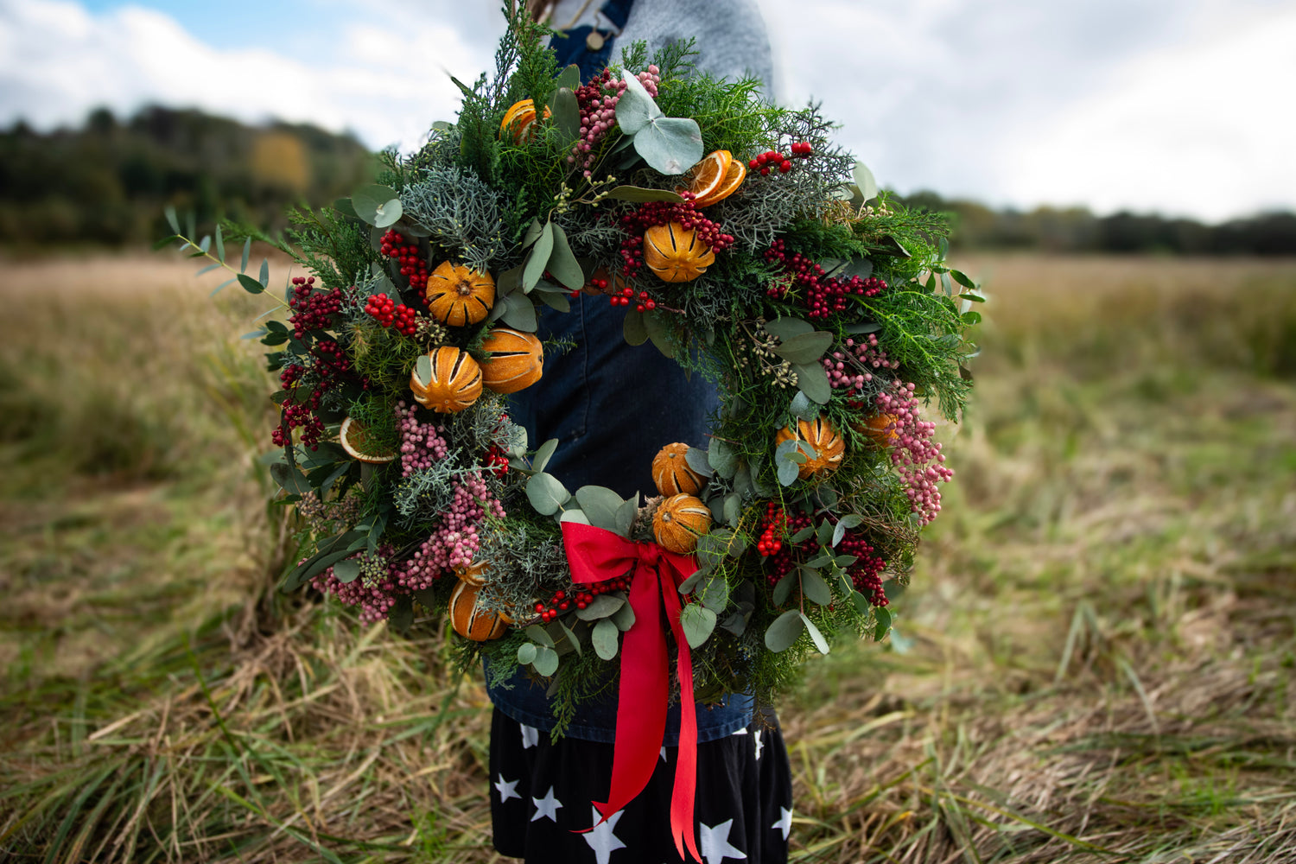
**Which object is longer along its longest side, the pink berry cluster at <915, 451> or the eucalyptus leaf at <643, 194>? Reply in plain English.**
It'd be the pink berry cluster.

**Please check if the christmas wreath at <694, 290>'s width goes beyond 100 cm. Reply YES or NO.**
NO.

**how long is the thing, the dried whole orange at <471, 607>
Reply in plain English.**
Best guess, 5.8 cm.

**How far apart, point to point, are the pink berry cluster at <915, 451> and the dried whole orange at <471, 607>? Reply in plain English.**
It comes to 35.4 cm.

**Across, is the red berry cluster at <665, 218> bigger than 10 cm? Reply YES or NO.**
NO.

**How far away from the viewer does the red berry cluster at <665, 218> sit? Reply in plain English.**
Looks like 62.2 cm.

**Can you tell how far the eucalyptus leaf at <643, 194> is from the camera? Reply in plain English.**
Its depth is about 60.4 cm.

